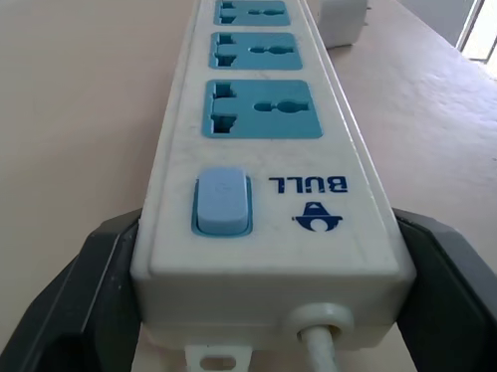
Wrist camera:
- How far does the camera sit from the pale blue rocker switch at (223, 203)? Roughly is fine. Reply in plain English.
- The pale blue rocker switch at (223, 203) sits about 83 millimeters away.
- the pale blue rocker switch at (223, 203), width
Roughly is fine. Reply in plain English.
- My estimate is 12 millimeters.
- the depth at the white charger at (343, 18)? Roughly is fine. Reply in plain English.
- Approximately 273 millimeters.
